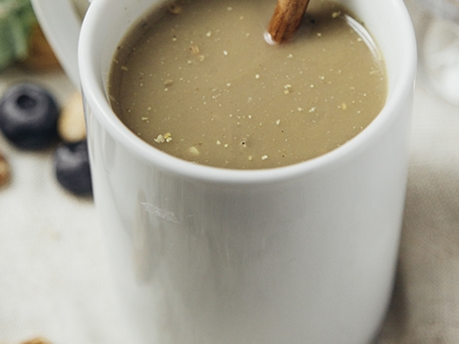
What's the z-distance of the beige drink in mug near (245, 78) from the camera?
Answer: 11.8 in
From this vantage point, how far off is the blueberry near (28, 116)?
Answer: 15.1 in
distance camera the mug rim
Answer: 10.4 in
Work out how far the spot at pixel (36, 258) is from the camera's viewpoint.
Answer: 14.4 in
Which of the spot at pixel (281, 151) and the spot at pixel (422, 216) is the camera farther from?
Answer: the spot at pixel (422, 216)
What's the depth of the spot at pixel (371, 19) in this frame?
Answer: 12.1 in
How far does the spot at pixel (422, 216) sit from the blueberry near (28, 116)?
Answer: 4.9 in
